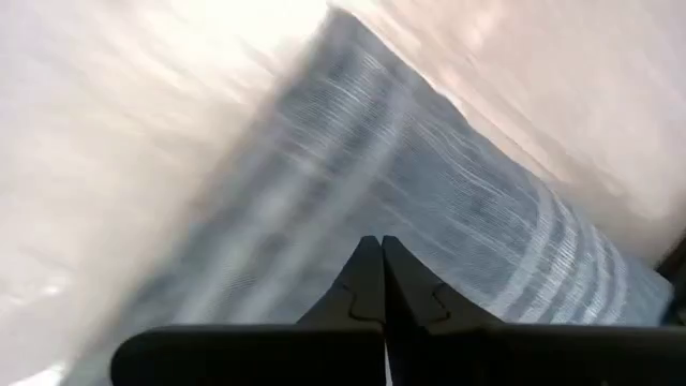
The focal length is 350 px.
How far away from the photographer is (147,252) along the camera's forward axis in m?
0.154

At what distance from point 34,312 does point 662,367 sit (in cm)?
20.8

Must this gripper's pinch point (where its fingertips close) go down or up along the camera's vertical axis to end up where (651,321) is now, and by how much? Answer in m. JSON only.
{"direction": "down", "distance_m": 0.052}

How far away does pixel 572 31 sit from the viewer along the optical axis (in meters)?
0.163

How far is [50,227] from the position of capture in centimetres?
14.4

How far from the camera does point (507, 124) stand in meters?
0.169

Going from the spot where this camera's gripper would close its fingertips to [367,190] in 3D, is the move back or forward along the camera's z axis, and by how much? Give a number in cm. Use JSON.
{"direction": "forward", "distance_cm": 5.2}

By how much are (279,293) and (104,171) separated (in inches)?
3.59

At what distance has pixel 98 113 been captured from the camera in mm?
137

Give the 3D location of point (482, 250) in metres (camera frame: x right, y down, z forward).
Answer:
(0.067, 0.027, 0.168)

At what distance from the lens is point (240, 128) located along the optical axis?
0.152 m

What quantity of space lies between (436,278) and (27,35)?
0.165 m

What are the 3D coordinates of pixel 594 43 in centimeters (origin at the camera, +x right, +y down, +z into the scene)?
(12.1, -7.4, 16.7)

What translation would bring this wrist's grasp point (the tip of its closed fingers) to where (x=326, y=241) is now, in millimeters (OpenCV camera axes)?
(-20, 4, 55)

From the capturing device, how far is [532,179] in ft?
0.575

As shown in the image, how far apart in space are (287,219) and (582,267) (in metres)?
0.150

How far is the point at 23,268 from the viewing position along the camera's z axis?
0.146 metres

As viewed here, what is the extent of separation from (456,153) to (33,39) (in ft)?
0.577

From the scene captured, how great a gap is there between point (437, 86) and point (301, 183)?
0.076 meters

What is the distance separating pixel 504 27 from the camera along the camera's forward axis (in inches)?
6.16

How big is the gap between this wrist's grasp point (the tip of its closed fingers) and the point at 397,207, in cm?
5.9

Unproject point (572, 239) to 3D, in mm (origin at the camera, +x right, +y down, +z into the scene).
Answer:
(115, 23, 174)

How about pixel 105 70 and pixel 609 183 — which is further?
pixel 609 183
